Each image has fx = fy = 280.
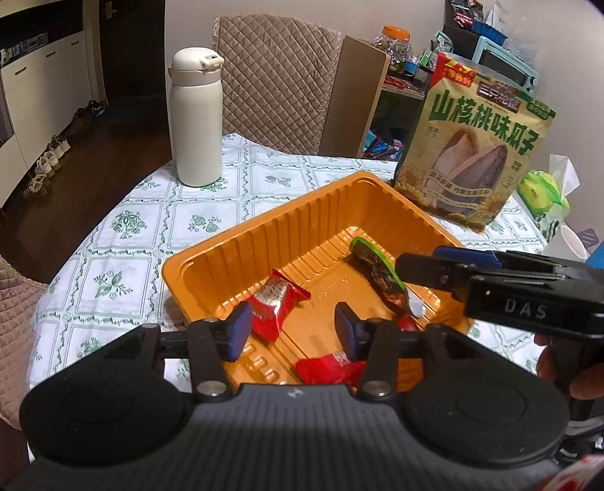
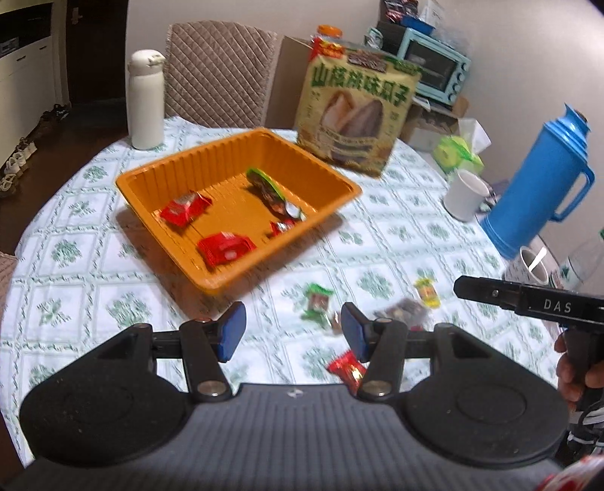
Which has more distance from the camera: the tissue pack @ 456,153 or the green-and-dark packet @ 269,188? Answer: tissue pack
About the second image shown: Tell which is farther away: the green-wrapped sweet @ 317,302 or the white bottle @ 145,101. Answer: white bottle
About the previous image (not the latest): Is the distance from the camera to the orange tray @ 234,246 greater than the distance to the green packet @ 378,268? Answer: No
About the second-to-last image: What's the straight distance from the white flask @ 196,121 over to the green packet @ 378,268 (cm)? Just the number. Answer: 27.6
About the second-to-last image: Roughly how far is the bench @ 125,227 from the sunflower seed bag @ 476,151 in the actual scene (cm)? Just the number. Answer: 47.5
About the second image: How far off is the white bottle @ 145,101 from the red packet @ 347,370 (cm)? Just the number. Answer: 51.0
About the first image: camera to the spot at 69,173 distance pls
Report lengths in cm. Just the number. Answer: 146.2
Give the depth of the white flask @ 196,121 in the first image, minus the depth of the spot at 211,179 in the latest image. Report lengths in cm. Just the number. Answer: -10.9
